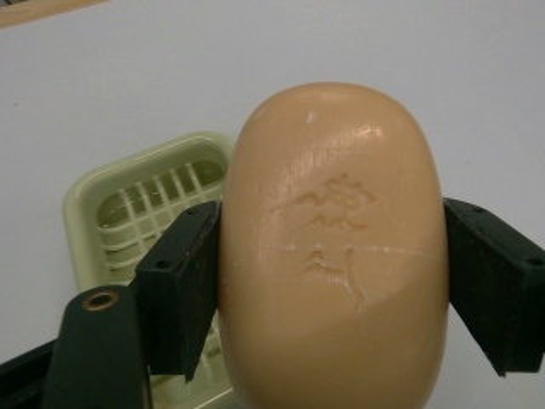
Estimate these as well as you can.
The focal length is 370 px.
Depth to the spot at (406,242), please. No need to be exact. 8cm
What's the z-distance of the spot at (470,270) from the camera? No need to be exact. 8cm
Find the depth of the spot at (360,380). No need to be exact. 7cm
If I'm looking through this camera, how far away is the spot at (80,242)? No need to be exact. 16cm
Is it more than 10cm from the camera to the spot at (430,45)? yes
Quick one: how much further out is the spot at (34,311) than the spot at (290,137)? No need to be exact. 9cm
